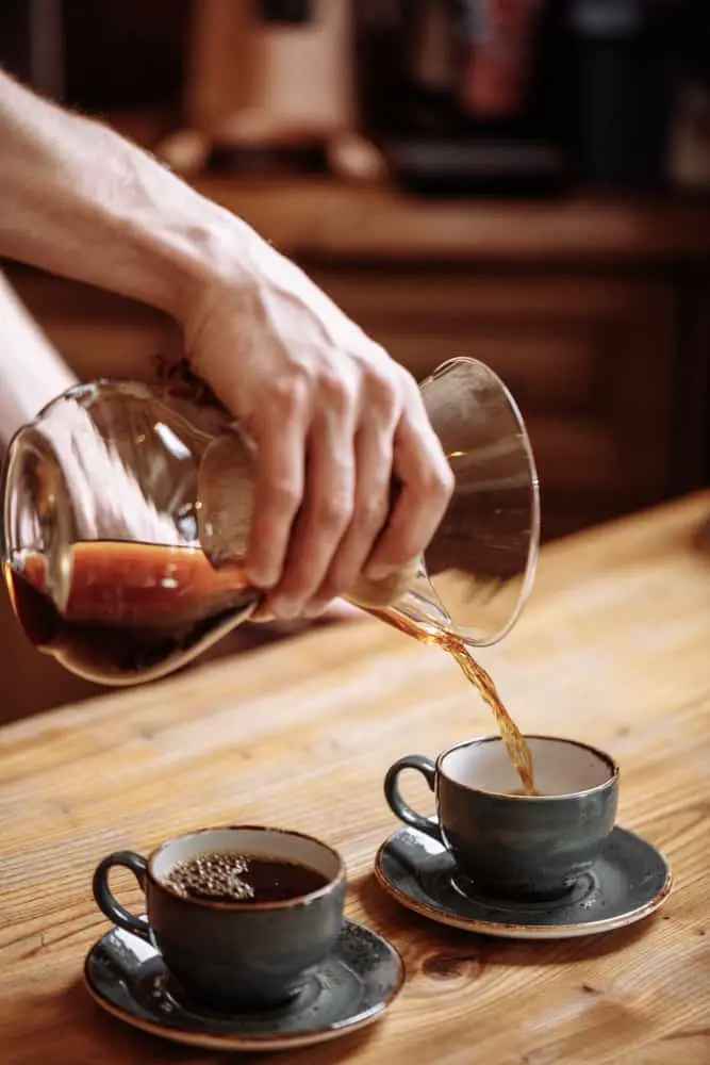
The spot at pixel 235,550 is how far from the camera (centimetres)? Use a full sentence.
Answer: The range from the camera to the spot at pixel 235,550 is 115 centimeters.
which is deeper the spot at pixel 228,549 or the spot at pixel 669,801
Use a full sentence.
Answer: Of the pair the spot at pixel 228,549 and the spot at pixel 669,801, the one farther out is the spot at pixel 669,801.
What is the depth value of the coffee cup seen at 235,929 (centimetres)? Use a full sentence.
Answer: The camera sees the coffee cup seen at 235,929 at a depth of 107 centimeters.
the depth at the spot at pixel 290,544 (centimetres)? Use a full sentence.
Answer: The range from the camera to the spot at pixel 290,544 is 115 centimeters.
